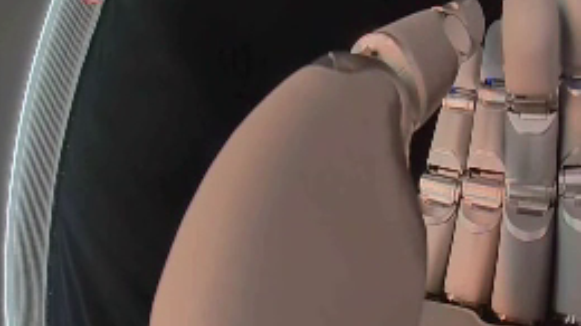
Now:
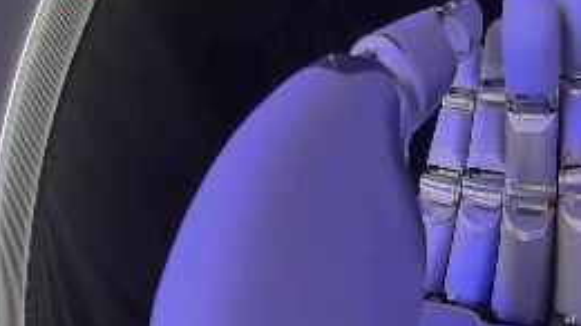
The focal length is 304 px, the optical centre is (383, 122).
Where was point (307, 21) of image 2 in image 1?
[314, 8]
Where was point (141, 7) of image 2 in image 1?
[147, 12]
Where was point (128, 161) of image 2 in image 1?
[142, 165]
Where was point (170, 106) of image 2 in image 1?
[182, 105]
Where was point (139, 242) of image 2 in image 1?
[157, 244]
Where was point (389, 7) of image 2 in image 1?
out of view
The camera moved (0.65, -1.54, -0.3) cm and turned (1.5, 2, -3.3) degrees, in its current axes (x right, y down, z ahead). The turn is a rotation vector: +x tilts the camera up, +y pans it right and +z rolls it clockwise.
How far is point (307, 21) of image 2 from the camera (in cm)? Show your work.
Match in image 1: (314, 8)
Lens distortion: too large to triangulate
Depth ≈ 69.6 cm
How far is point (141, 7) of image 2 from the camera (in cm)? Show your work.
Match in image 1: (147, 12)
Lens distortion: too large to triangulate
Depth ≈ 81.2 cm
